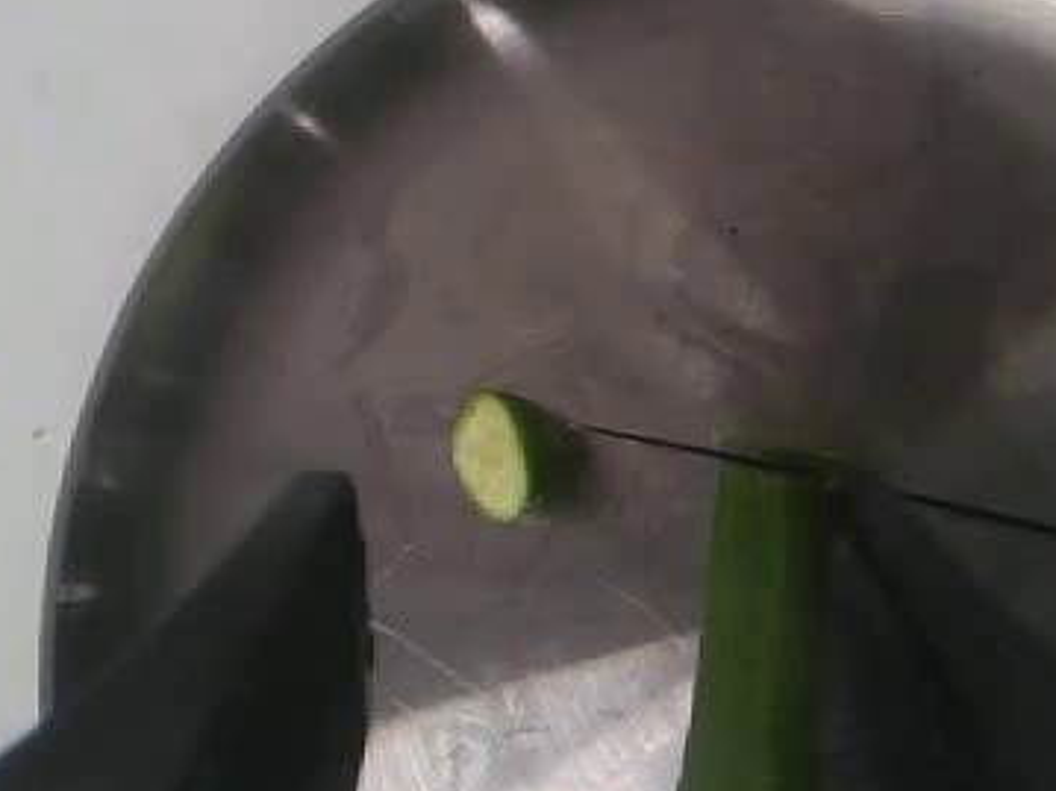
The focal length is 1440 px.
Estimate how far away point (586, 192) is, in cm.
26.8
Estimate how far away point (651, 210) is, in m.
0.265
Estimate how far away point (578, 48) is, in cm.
27.4
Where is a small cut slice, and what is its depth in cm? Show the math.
Pixel: (501, 454)
Edge pixels: (455, 424), (562, 491)
Apparent size = √((562 - 455)² + (491 - 424)²) = 126 px
True size ≈ 2.2 cm
Distance from the camera = focal length · true size / apparent size = 1440 · 2.2 / 126 = 25.1 cm
